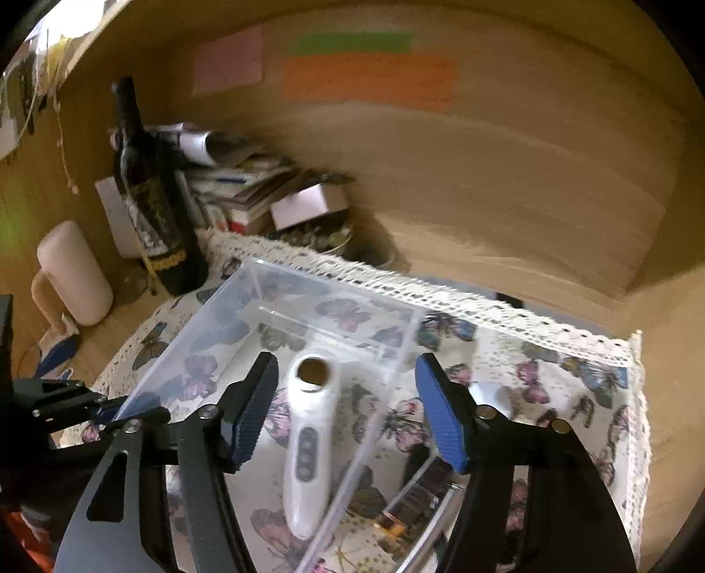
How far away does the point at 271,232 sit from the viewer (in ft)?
1.05

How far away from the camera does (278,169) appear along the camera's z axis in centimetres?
30.1

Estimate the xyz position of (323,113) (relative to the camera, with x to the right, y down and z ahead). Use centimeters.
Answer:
(-2.7, -21.8, 28.0)

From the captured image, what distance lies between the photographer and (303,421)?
18.5 cm

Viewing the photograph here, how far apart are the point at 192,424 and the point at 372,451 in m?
0.17

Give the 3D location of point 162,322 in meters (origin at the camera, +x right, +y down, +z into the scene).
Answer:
(-0.227, 0.038, 0.280)

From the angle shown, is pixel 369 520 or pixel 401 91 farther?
pixel 401 91

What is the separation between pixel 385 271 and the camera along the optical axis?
11.46 inches

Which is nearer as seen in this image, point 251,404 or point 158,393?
point 251,404

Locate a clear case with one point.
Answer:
(423, 498)

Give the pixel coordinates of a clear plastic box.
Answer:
(332, 283)

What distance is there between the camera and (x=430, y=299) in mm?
288

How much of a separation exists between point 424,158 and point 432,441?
0.946 feet

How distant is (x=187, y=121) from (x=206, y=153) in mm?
224

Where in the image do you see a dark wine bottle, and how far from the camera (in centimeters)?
(154,212), 24.0 centimeters

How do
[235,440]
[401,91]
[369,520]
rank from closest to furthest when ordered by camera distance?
1. [235,440]
2. [369,520]
3. [401,91]

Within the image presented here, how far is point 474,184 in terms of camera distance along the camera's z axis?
27.0 cm

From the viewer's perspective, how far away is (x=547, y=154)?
204mm

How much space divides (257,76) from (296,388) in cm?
37.7

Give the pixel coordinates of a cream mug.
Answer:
[75,273]

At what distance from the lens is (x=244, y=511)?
0.15 meters
